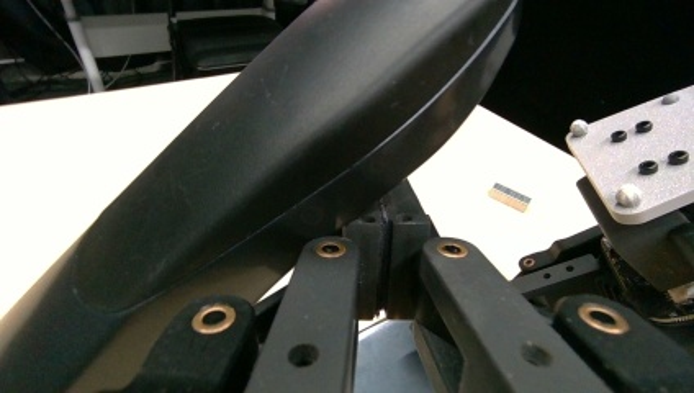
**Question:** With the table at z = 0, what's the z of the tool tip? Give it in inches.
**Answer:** 5.1 inches.

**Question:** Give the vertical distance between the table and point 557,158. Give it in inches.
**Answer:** 0.0 inches.

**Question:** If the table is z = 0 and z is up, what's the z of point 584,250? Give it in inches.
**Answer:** 3.2 inches.

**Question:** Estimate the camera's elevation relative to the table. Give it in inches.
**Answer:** 8.0 inches.

